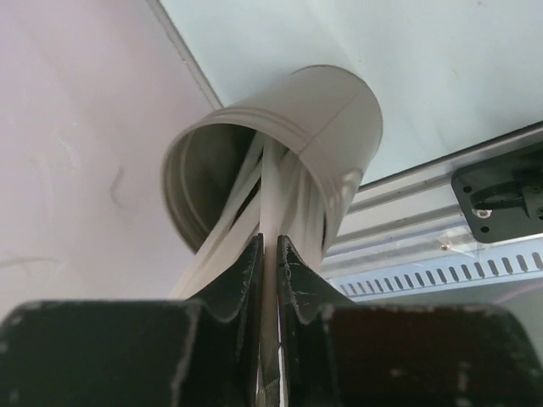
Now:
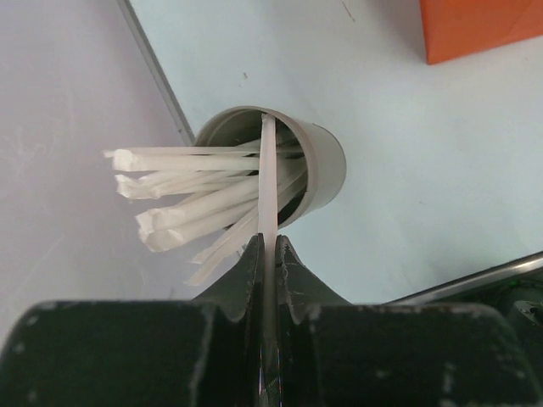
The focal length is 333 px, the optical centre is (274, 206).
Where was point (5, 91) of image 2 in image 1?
out of view
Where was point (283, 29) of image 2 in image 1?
out of view
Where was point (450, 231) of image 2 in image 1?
[527, 50]
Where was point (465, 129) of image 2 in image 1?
out of view
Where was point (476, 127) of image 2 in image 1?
out of view
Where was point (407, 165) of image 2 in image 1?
out of view
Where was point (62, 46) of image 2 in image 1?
out of view
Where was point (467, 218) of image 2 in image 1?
out of view
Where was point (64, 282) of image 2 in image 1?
out of view
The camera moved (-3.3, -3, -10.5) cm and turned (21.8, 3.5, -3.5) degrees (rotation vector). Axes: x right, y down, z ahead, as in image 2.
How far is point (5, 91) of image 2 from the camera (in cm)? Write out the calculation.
In image 1: out of view, so can't triangulate
Estimated depth ≈ 30.4 cm
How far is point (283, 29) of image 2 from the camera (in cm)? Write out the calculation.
In image 1: out of view, so can't triangulate
Estimated depth ≈ 38.7 cm
